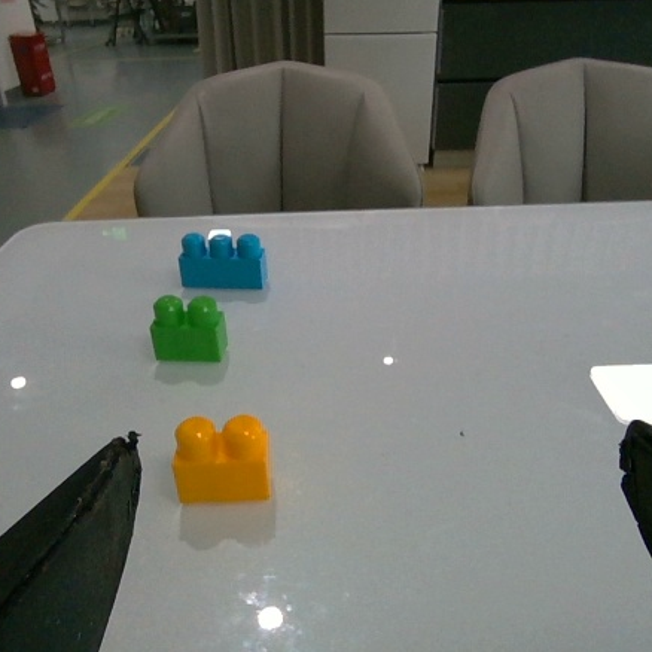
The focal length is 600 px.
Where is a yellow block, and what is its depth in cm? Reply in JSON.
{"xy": [224, 459], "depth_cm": 39.6}
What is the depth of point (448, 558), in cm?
37.3
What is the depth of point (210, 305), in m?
0.544
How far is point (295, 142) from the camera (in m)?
0.985
